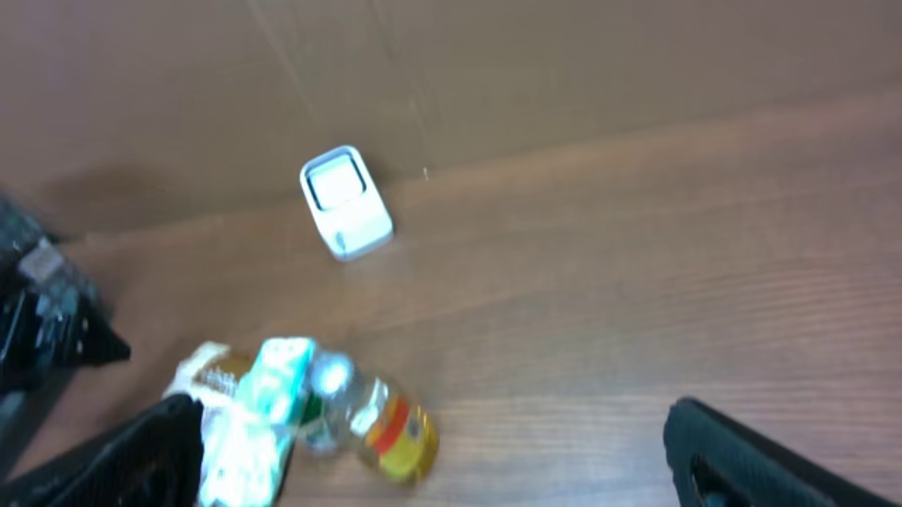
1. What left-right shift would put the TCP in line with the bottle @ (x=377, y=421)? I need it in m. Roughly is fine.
left 0.05
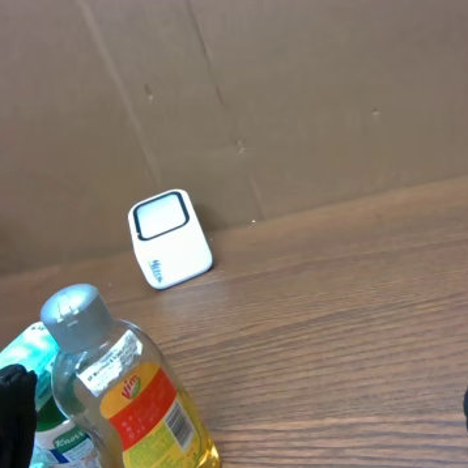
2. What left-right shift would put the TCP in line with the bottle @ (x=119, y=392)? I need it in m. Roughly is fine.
left 0.08
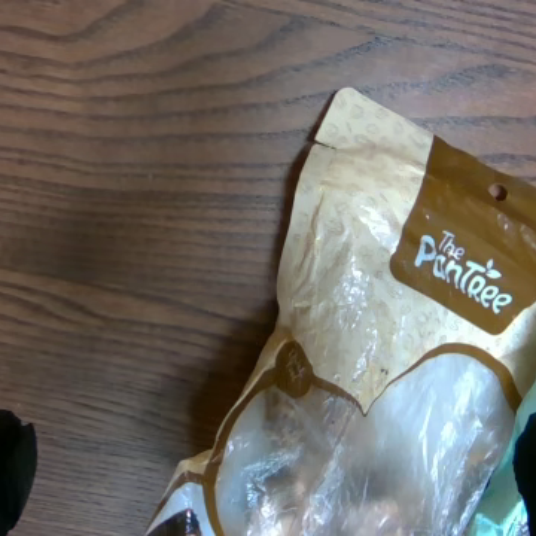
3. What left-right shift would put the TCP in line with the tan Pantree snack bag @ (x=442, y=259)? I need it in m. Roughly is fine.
right 0.07
